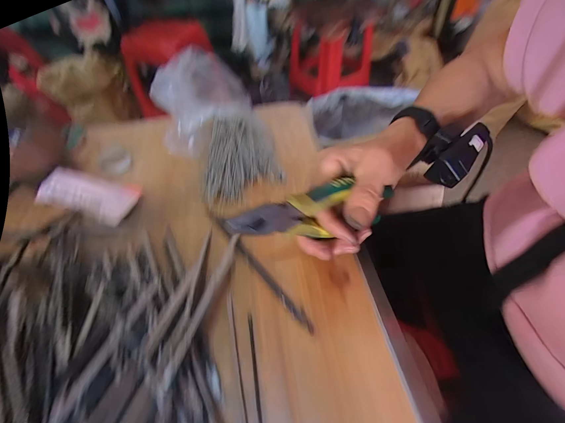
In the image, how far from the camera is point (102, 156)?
0.40 meters

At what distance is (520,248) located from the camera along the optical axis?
0.874ft

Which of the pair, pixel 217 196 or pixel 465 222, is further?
pixel 465 222

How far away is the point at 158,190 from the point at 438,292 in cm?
41.7

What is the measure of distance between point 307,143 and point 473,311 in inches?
13.06

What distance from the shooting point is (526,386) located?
31.2 centimetres

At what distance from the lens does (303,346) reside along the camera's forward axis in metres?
0.23

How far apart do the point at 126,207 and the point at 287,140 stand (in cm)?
22.9

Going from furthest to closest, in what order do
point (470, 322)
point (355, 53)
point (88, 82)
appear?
point (355, 53) → point (88, 82) → point (470, 322)

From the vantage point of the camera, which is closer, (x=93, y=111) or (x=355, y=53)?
(x=93, y=111)

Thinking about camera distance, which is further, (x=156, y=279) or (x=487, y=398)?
(x=487, y=398)

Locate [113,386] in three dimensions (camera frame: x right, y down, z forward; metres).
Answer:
(-0.116, 0.121, 0.178)

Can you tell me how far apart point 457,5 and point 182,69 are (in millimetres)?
2064

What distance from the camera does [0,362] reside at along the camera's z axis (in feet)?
0.54

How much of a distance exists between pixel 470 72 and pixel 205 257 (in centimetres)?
36.8

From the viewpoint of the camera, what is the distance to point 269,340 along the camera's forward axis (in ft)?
0.76

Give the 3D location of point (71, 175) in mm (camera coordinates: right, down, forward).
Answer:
(-267, -46, 327)

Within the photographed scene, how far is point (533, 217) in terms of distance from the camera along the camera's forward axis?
26.5 cm

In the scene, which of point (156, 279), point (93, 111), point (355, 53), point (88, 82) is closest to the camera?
point (156, 279)

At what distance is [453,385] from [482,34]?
4.473ft

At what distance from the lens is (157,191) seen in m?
0.33

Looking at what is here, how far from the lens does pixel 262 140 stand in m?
0.37

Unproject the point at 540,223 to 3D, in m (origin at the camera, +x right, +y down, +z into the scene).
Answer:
(0.258, 0.012, 0.258)
